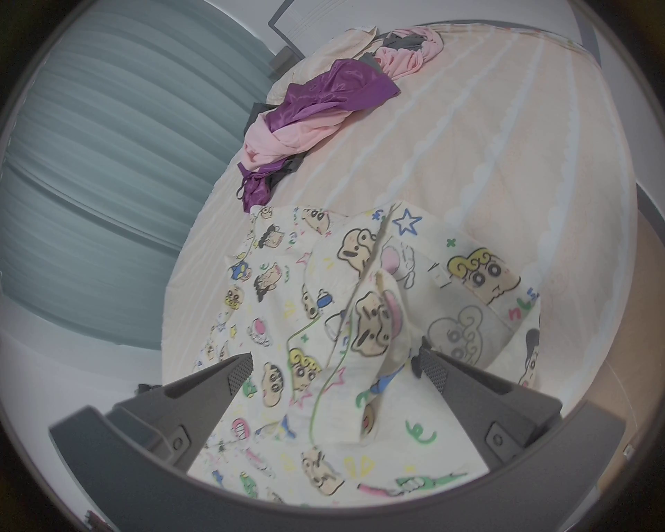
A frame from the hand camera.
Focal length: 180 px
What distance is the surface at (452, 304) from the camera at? approximately 11.2 centimetres
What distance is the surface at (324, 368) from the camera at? approximately 15.3 centimetres
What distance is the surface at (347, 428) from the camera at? approximately 9.1 centimetres
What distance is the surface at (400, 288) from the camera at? approximately 14.1 centimetres
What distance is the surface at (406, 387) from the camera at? approximately 10.2 centimetres
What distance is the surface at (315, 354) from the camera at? approximately 16.2 centimetres
